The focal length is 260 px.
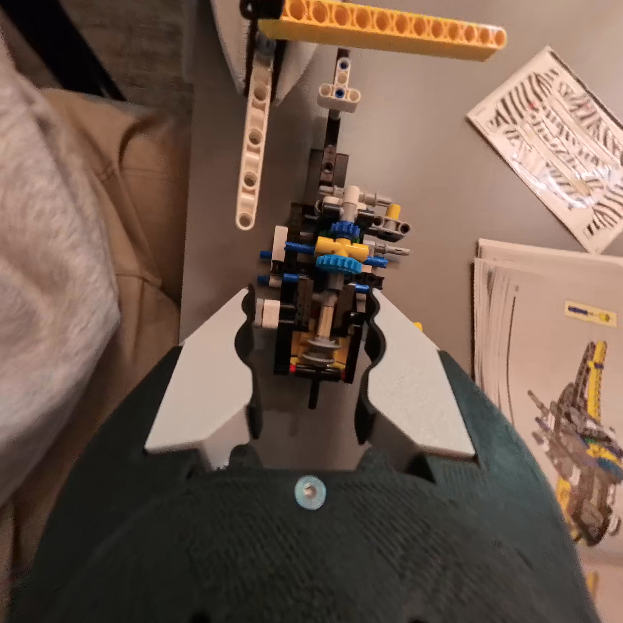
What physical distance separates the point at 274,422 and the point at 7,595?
17.8cm

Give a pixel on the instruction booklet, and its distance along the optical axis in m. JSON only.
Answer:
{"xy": [539, 371], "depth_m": 0.179}

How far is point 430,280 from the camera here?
7.25 inches

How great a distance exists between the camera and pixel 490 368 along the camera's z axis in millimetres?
177

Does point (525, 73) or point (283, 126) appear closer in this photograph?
point (283, 126)

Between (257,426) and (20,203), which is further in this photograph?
(20,203)

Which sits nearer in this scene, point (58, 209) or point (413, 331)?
point (413, 331)

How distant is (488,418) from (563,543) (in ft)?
0.082

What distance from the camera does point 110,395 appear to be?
15.7 cm

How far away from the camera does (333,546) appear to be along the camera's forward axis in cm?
4.3

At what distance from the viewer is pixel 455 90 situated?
202 millimetres

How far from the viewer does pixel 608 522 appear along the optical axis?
0.145 m

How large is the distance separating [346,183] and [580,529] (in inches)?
9.76

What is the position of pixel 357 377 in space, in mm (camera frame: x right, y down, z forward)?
(30, 43, 171)

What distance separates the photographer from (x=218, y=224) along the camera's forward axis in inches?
6.85

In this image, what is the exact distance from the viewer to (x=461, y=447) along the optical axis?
6.1cm

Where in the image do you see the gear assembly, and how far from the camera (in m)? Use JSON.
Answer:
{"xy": [328, 286], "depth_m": 0.131}

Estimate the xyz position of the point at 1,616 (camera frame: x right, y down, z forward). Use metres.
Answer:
(-0.179, 0.176, 0.151)

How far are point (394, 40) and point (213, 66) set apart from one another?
15.2 cm

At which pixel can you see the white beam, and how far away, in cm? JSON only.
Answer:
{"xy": [253, 148], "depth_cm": 10.5}

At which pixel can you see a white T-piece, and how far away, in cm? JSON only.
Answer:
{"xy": [338, 96], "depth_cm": 14.0}
